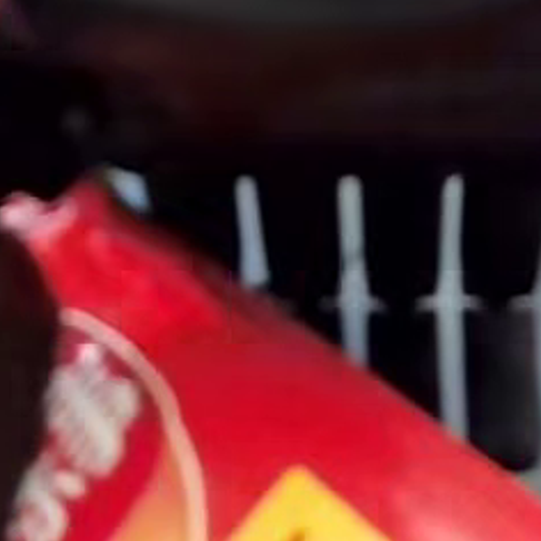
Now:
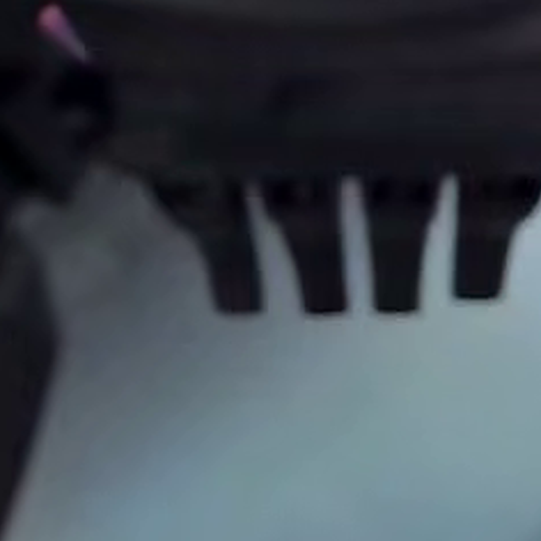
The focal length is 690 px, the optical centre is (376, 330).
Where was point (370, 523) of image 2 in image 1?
hidden
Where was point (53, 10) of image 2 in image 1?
on the gripper
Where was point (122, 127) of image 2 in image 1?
on the gripper
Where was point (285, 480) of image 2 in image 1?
hidden
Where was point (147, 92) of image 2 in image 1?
on the gripper
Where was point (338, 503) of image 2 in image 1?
hidden
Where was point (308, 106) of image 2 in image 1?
on the gripper
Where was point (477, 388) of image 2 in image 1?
out of view
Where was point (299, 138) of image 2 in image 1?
on the gripper
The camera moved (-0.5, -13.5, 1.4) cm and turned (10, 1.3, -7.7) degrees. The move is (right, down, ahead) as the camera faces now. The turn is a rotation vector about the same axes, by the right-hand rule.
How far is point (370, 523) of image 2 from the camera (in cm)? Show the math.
Same point in image 1: hidden, so can't triangulate
Depth by eye ~ 29.3 cm
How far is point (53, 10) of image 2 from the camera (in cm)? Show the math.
Same point in image 1: it moves with the camera, so can't triangulate
Depth by eye ~ 5.0 cm
